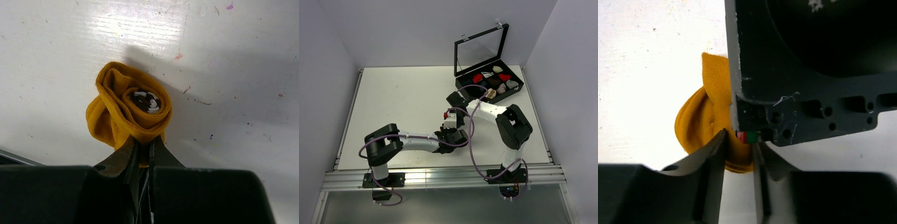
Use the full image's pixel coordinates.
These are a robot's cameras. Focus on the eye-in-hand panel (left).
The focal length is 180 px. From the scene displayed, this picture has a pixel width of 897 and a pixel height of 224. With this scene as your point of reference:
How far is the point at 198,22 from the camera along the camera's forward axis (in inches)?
4.33

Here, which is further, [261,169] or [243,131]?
[261,169]

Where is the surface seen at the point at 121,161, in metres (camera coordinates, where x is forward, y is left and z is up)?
(0.083, 0.014, -0.023)

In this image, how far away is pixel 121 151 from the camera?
0.096 m

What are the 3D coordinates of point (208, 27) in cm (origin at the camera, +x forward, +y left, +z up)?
(11.0, -3.4, 5.1)

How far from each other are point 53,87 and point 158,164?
159mm

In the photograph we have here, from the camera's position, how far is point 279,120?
0.440 ft

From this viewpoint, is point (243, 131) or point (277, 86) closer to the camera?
point (277, 86)

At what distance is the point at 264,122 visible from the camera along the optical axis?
0.139m

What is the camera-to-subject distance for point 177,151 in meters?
0.192

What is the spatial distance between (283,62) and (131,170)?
0.354 ft

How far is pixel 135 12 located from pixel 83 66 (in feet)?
0.225

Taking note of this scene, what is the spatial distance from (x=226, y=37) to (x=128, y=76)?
0.073 m

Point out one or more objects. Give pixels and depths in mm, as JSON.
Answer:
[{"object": "mustard-orange sock", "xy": [128, 109], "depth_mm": 132}]

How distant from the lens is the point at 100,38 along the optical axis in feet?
0.449

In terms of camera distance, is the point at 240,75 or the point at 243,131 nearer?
the point at 240,75

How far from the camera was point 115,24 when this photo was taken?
0.126 meters

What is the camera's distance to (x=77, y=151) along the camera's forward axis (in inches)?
10.31
